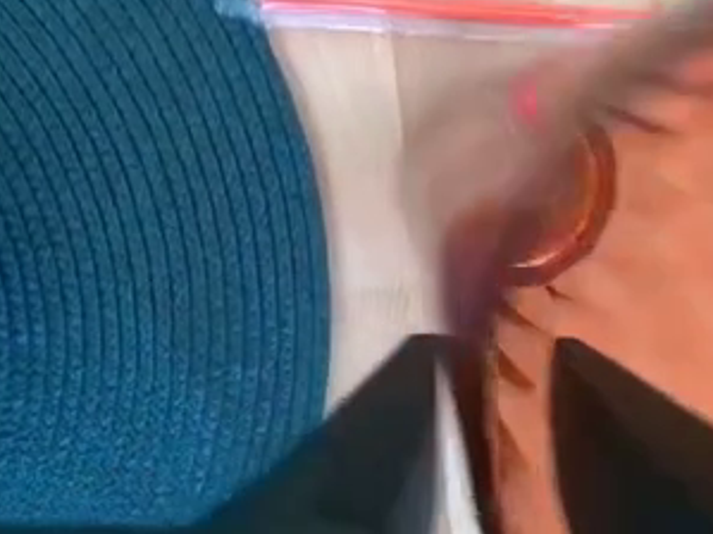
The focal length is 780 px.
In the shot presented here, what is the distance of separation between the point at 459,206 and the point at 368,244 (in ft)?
0.092

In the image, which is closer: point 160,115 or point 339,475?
point 339,475

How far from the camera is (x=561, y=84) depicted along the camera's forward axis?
0.218 m

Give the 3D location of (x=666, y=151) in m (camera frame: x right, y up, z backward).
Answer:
(0.087, 0.033, -0.211)

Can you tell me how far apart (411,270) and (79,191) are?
9.2cm

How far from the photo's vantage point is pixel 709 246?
20.8 centimetres

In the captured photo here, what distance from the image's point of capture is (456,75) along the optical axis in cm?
21.5

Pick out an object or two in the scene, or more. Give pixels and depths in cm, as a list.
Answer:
- thin red straw (447, 10): 21.1 cm

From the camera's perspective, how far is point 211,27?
205 millimetres

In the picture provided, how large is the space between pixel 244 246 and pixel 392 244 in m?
0.041

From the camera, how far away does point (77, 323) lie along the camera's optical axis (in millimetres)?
217

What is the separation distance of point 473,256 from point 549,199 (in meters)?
0.027

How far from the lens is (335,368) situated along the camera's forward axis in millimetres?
227

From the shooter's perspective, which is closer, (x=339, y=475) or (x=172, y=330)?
(x=339, y=475)

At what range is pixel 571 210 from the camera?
0.704 feet

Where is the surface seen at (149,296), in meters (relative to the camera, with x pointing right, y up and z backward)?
(-0.056, -0.008, -0.218)

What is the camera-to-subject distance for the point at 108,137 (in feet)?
0.685

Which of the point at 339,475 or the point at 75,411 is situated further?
the point at 75,411
